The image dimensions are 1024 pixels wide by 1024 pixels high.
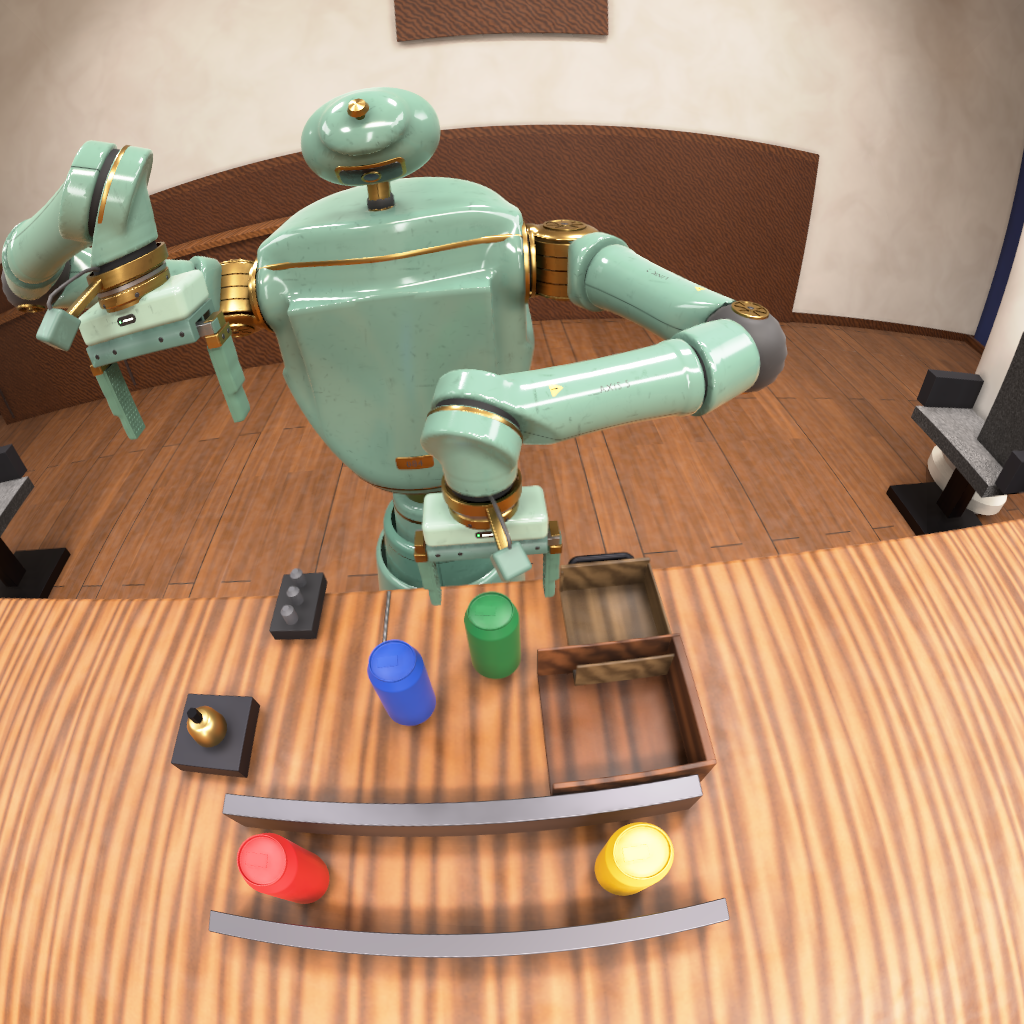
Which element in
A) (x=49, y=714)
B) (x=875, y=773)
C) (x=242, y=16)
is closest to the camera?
(x=875, y=773)

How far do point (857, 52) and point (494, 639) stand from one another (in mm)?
4040

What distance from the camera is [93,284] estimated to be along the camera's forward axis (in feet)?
0.896

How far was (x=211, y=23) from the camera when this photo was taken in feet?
5.622

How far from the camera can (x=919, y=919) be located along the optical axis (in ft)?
1.186

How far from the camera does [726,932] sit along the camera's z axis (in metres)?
0.412

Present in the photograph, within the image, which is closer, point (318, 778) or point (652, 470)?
point (318, 778)

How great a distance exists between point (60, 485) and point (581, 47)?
12.716 feet

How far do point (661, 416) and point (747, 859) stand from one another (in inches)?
19.73

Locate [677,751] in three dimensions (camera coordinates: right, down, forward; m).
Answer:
(0.202, 0.293, 0.579)

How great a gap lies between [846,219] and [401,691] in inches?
158.21

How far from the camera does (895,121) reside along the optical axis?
2.222m

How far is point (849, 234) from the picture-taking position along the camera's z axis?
286.3cm

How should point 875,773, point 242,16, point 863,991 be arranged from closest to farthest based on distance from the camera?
point 863,991 → point 875,773 → point 242,16

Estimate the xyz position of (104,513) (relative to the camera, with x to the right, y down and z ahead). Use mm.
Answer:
(-2036, 7, 2093)

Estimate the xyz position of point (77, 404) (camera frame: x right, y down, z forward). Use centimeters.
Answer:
(-332.6, -82.3, 302.6)

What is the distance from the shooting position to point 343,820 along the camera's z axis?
1.572 ft

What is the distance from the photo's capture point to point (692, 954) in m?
0.399

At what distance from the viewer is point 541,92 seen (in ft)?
7.542

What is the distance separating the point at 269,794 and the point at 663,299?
0.745m

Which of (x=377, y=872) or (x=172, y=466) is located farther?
(x=172, y=466)

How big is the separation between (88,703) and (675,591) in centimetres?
95.7
